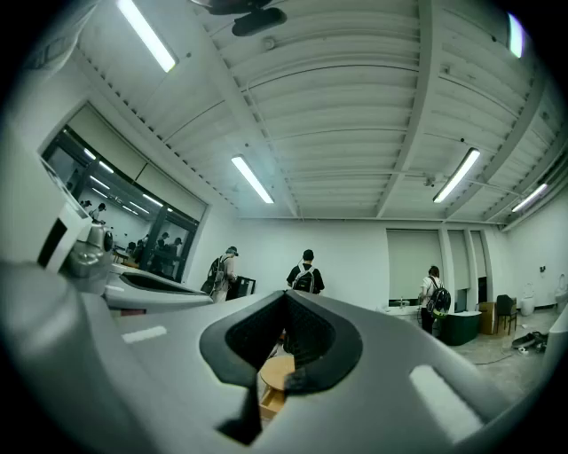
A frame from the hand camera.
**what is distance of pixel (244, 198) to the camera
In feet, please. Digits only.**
10.9

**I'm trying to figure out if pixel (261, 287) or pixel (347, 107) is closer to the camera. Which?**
pixel (347, 107)

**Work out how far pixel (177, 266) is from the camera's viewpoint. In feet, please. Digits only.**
8.5

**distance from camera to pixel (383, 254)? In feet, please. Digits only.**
7.9

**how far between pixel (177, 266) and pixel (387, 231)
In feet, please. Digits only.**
16.3

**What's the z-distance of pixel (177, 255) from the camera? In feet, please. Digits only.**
8.6

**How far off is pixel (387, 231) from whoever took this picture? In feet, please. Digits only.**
8.6

